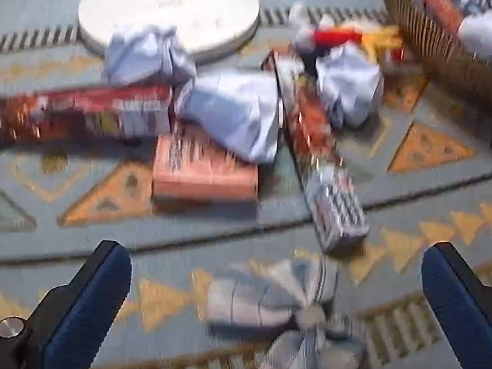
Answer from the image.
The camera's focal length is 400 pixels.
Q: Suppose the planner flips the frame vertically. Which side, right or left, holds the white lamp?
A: Left
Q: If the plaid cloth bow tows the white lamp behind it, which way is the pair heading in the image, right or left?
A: Right
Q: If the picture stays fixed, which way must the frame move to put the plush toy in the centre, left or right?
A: Right
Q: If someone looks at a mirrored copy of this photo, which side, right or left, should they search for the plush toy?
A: Left
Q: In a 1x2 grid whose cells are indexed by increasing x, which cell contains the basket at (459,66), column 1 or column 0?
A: Column 1
